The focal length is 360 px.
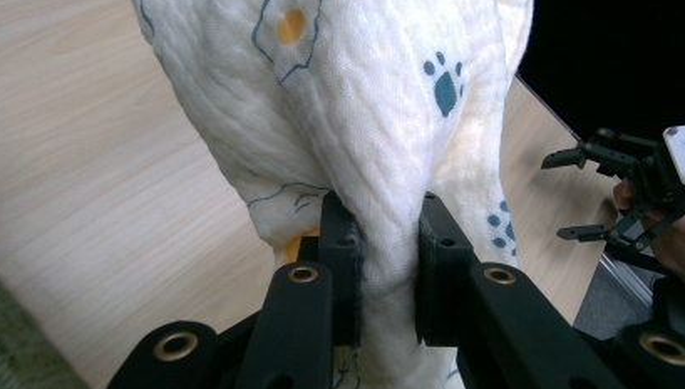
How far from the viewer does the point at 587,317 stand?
4.228 ft

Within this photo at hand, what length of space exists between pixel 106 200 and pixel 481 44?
0.27m

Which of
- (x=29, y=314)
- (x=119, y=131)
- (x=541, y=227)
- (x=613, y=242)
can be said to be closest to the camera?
(x=29, y=314)

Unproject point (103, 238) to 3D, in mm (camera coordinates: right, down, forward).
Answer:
(-164, 30, 250)

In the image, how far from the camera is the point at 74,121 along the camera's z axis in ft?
0.89

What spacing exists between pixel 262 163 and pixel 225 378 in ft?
0.17

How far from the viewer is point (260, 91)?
0.296 feet

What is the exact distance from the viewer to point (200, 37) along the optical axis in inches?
3.49

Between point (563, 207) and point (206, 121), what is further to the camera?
point (563, 207)

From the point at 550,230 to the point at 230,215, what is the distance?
0.35 m

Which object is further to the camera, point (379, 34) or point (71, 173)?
point (71, 173)

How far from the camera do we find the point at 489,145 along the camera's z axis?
0.346 feet

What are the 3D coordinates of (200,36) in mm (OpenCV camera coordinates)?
(-35, -39, 89)

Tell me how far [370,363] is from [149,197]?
0.24 m

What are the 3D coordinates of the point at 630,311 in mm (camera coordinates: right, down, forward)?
(1107, 448, 1371)

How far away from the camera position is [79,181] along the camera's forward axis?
258 millimetres

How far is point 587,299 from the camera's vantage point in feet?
4.36

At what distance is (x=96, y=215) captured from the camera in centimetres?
25.3

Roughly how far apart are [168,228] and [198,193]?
3.5 centimetres

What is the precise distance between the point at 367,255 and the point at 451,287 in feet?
0.07

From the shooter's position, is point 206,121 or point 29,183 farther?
point 29,183

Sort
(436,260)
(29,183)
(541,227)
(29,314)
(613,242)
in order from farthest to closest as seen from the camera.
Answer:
(541,227)
(613,242)
(29,183)
(29,314)
(436,260)

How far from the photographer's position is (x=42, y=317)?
223 millimetres
